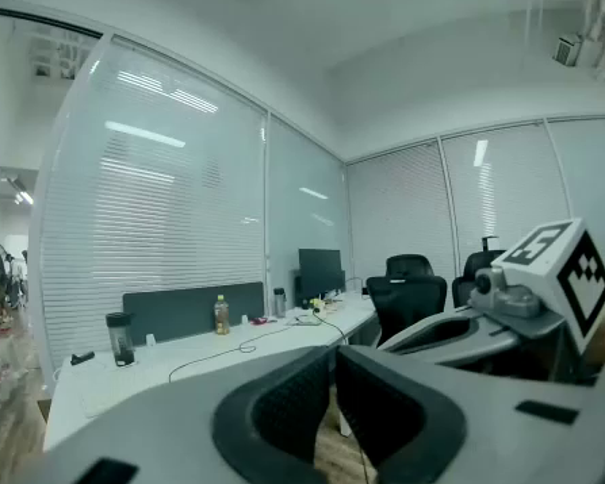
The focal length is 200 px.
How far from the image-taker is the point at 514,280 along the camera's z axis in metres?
0.105

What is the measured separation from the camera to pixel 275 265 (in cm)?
149.2

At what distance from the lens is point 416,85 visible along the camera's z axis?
1942mm

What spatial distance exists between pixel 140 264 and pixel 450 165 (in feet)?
8.592

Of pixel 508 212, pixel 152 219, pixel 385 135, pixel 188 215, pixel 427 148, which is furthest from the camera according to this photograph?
pixel 385 135

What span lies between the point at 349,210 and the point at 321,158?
0.730 m

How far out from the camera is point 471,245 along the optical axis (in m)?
1.552

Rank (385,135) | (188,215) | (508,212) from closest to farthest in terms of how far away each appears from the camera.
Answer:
(188,215) < (508,212) < (385,135)

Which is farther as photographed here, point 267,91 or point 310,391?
point 267,91

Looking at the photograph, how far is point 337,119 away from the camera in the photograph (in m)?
2.597

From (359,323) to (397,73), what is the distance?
308.4 centimetres

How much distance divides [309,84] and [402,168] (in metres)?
1.561

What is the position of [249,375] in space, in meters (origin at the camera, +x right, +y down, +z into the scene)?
(-0.022, 0.052, 0.072)

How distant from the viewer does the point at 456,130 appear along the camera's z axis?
1637mm

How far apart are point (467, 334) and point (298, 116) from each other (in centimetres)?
229.0

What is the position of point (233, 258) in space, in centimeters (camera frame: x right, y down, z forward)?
(-43.2, 10.5, 125.6)

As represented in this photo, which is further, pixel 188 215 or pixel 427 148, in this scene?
pixel 427 148

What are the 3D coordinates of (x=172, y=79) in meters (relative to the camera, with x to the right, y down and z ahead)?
(-0.845, -1.011, 0.983)

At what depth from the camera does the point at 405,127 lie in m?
2.039

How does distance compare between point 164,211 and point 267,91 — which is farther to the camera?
point 267,91

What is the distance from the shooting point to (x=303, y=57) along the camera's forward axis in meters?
2.164

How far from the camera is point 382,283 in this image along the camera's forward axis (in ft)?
3.995

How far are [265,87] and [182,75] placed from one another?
0.826 m
